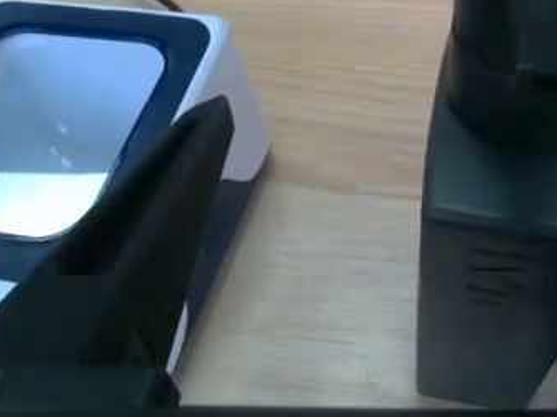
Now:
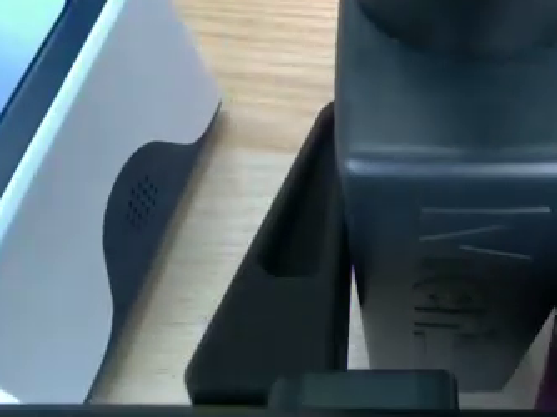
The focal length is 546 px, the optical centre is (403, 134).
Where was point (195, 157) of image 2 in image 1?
[251, 191]
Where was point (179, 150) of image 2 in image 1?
[239, 186]
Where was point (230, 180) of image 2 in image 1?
[278, 212]
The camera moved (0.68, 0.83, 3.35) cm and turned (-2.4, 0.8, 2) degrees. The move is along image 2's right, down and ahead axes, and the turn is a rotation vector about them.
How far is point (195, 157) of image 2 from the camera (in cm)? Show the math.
In image 1: (251, 191)
Lens distortion: small
Corrected for the turn = (251, 191) rotated by (2.4, -0.8, -2) degrees = (245, 174)
Shift in x = 245 - 195 = 50 px
Pixels from centre = 245 - 403 = -158 px
Depth = (focal length × move right - pixels from centre × move ahead) / shift = (546 × 0.68 - (-158) × 3.35) / 50 = (371.28 - (-529.3)) / 50 = 900.58 / 50 = 18.0 cm
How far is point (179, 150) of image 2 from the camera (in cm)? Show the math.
In image 1: (239, 186)
Lens distortion: small
Corrected for the turn = (239, 186) rotated by (2.4, -0.8, -2) degrees = (233, 169)
Shift in x = 233 - 179 = 54 px
Pixels from centre = 233 - 403 = -170 px
Depth = (focal length × move right - pixels from centre × move ahead) / shift = (546 × 0.68 - (-170) × 3.35) / 54 = (371.28 - (-569.5)) / 54 = 940.78 / 54 = 17.4 cm
